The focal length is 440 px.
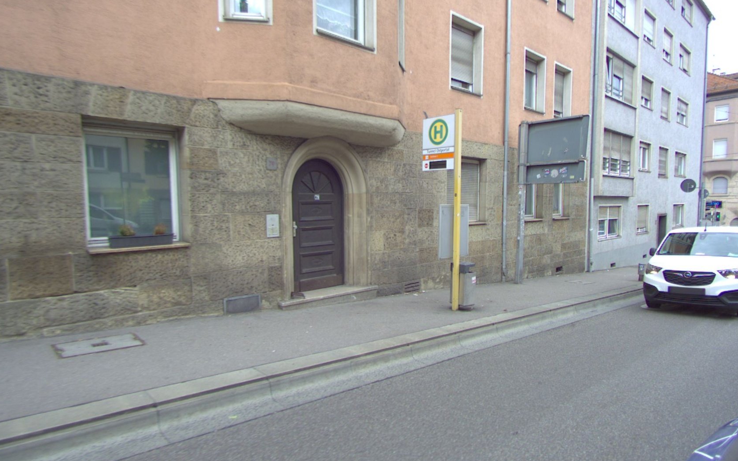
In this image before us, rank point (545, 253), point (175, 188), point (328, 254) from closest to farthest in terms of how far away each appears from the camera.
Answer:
1. point (175, 188)
2. point (328, 254)
3. point (545, 253)

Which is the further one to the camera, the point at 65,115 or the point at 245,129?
the point at 245,129

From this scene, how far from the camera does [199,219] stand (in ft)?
19.6

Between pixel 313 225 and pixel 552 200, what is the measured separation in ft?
28.2

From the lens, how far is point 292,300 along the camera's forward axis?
6.90 m

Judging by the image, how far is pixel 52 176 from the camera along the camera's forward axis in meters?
4.82

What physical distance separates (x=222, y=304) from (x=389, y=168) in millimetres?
4006

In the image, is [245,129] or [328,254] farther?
[328,254]

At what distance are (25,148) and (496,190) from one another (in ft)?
31.2

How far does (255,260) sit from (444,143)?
146 inches

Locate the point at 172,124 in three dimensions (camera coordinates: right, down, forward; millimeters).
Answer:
(-2637, -1367, 5817)

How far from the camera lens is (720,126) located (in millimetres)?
41330

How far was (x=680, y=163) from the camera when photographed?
23901mm

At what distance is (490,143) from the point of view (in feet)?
35.5

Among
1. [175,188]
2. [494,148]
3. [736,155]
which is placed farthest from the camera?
[736,155]

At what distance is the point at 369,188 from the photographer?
26.4ft

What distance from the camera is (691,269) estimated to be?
8.89m

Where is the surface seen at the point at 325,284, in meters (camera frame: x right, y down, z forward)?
(-0.79, 0.95, 7.91)

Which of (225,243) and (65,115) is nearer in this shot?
(65,115)

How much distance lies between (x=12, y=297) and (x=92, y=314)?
789 mm

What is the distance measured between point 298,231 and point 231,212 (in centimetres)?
148

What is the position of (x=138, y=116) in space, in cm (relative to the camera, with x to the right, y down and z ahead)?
(-288, -137, 540)

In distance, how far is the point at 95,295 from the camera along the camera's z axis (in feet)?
16.8
